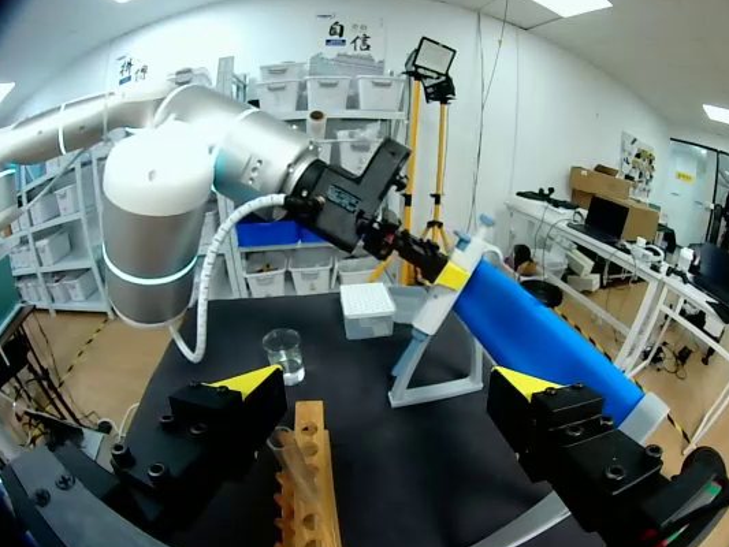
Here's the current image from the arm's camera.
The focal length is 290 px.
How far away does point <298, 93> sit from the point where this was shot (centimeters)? 158.9 centimeters
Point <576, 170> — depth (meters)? 2.300 meters
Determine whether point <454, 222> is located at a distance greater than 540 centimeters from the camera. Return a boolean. False
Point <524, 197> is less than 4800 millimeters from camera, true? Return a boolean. True
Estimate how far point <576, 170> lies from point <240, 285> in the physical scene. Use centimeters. 334.5 centimeters
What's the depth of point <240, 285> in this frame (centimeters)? 193.6 centimeters
